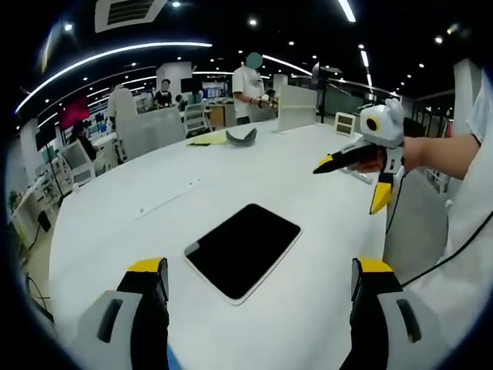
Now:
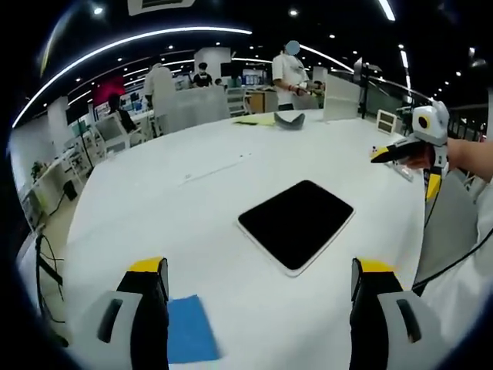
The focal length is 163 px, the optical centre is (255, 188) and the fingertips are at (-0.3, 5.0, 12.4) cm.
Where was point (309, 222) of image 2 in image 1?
[252, 248]
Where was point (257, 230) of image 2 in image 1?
[202, 263]
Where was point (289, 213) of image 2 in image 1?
[233, 241]
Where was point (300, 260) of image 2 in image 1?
[243, 288]
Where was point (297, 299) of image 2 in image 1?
[243, 326]
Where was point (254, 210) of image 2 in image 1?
[200, 242]
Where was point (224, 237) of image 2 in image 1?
[174, 271]
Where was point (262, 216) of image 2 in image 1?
[207, 247]
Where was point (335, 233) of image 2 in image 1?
[281, 255]
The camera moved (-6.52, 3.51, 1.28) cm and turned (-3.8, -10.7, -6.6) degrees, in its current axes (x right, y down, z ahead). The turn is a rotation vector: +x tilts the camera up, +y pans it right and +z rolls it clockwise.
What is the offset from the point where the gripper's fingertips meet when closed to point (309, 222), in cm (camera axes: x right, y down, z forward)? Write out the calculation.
Same point in image 1: (252, 248)
Lens distortion: too large to triangulate
Depth by eye ≈ 30.9 cm
Right of the camera ≈ 10.8 cm
Down from the camera ≈ 6.7 cm
Offset = (right, down, depth) − fingertips = (10.8, 6.7, 30.9) − (-0.3, 5.0, 12.4) = (11.1, 1.7, 18.5) cm
Would the fingertips close on that exact spot? no
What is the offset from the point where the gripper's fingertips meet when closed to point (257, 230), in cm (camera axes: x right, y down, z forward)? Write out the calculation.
Same point in image 1: (202, 263)
Lens distortion: too large to triangulate
Depth by eye ≈ 29.7 cm
Right of the camera ≈ 0.4 cm
Down from the camera ≈ 7.8 cm
Offset = (right, down, depth) − fingertips = (0.4, 7.8, 29.7) − (-0.3, 5.0, 12.4) = (0.7, 2.8, 17.3) cm
Would the fingertips close on that exact spot? no
